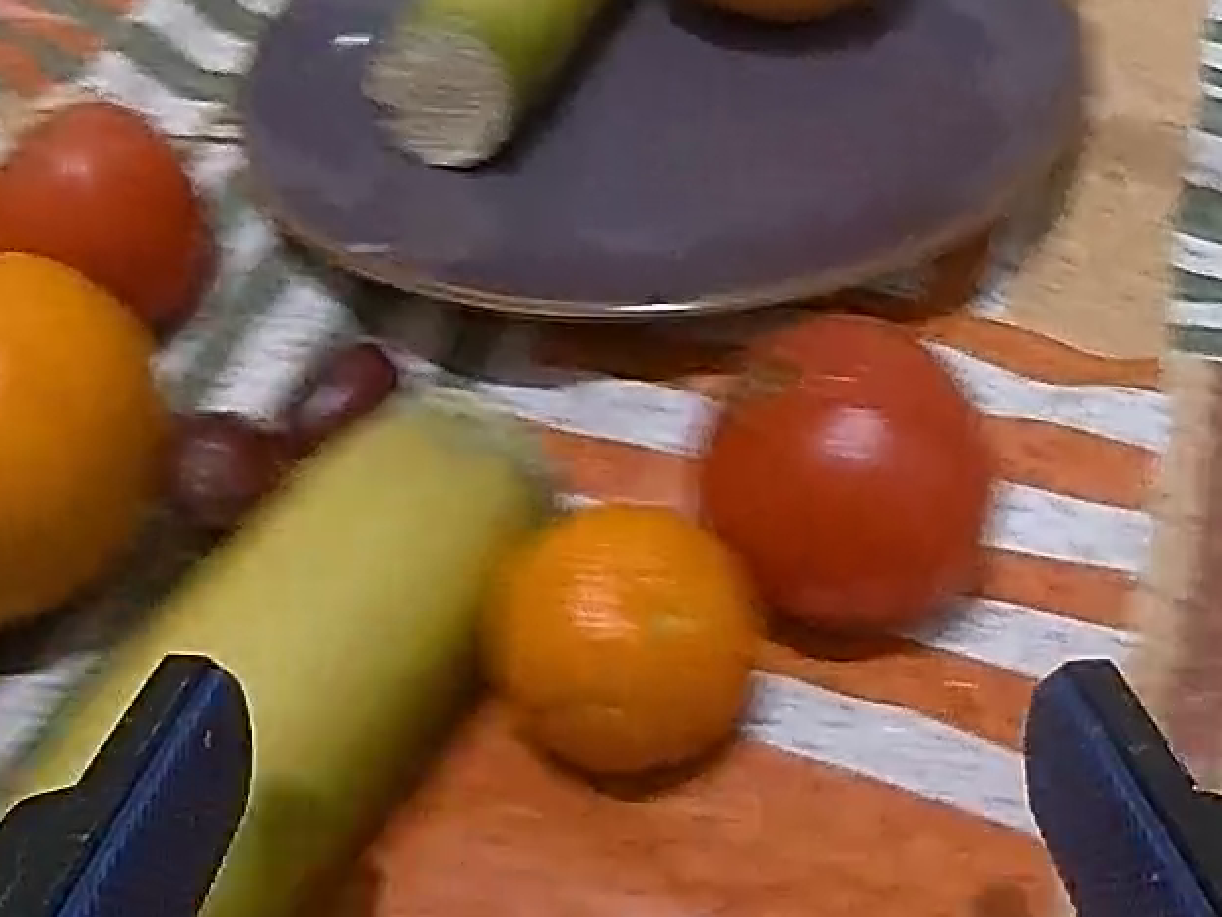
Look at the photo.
[request] Trimming the picture from its left side, which would disappear sooner: the tomato @ column 848, row 478 or the small orange @ column 621, row 635? Answer in JSON.
[reply] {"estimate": "the small orange"}
[request] Once the photo is flipped left to right, which side of the frame holds the tomato @ column 848, row 478, left or right? Answer in JSON.
[reply] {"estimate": "left"}
